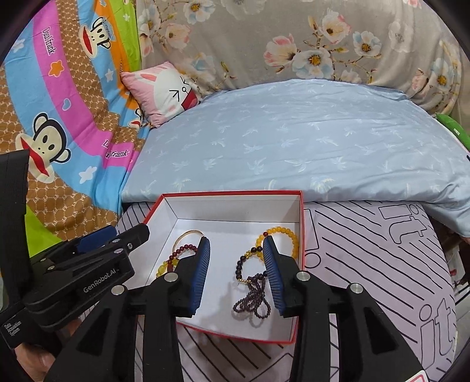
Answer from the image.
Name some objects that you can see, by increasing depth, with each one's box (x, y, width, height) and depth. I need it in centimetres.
dark brown bead bracelet: [233, 246, 38, 73]; 19.6 cm
white box: [125, 190, 179, 154]; 29.9 cm
light blue quilt: [122, 80, 348, 157]; 36.3 cm
pink pillow: [121, 61, 77, 66]; 70.9 cm

